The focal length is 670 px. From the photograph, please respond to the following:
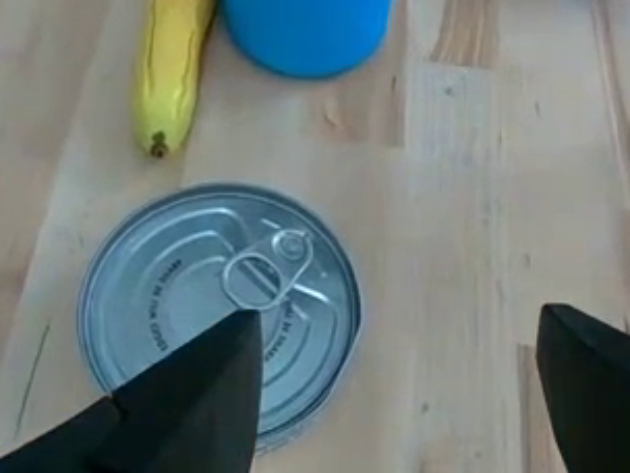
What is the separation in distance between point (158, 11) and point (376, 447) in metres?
0.179

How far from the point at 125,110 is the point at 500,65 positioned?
16.5cm

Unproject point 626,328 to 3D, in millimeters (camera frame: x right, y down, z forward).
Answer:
(119, 35, 250)

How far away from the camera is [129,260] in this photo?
21.4 centimetres

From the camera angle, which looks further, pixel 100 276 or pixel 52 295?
pixel 52 295

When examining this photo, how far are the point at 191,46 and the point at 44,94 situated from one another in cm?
6.5

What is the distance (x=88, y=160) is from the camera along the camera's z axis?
10.39 inches

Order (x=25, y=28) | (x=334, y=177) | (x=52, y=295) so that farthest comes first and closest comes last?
(x=25, y=28), (x=334, y=177), (x=52, y=295)

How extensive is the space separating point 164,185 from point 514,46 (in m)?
0.172

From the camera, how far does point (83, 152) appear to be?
0.266 meters

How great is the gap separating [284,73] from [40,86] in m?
0.099

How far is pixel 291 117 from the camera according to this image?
0.920 feet

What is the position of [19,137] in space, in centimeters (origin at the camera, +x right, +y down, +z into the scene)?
(-11.4, -3.8, 26.6)

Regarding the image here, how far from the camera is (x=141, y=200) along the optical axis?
0.847 feet

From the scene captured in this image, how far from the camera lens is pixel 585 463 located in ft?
0.289

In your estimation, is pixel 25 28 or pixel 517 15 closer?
pixel 25 28

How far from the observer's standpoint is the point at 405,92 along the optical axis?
291mm

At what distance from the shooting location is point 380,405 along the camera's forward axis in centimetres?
23.1

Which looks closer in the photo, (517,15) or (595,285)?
(595,285)

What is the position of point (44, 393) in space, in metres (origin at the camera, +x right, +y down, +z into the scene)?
(-0.088, 0.051, 0.224)

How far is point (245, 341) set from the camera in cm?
9.3

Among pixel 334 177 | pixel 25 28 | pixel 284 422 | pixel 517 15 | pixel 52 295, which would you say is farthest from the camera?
pixel 517 15

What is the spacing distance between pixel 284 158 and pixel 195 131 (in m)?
0.037
